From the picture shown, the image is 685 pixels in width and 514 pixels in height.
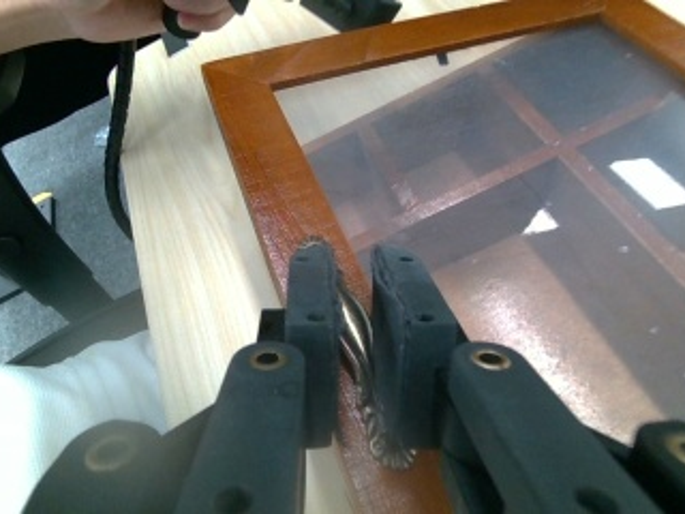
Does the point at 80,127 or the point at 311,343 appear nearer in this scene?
the point at 311,343

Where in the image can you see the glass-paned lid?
(542,215)

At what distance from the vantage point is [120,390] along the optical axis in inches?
12.74

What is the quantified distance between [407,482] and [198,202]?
259 mm

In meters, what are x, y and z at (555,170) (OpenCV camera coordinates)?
(0.083, -0.034, 0.189)

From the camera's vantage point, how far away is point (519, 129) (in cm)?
20.2

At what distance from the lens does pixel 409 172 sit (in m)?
0.189

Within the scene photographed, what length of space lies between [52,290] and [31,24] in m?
0.297

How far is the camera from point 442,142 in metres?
0.199

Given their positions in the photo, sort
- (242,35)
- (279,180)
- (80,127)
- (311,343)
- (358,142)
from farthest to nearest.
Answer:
1. (80,127)
2. (242,35)
3. (358,142)
4. (279,180)
5. (311,343)

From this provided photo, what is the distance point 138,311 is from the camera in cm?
46.6

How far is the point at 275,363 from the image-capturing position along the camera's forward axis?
70mm

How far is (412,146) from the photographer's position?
0.197 meters

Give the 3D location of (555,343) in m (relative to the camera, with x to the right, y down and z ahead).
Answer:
(0.063, 0.026, 0.142)

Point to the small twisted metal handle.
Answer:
(360, 358)

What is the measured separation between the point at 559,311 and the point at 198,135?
28.1 centimetres

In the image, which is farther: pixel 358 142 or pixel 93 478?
pixel 358 142

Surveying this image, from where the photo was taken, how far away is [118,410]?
1.032ft
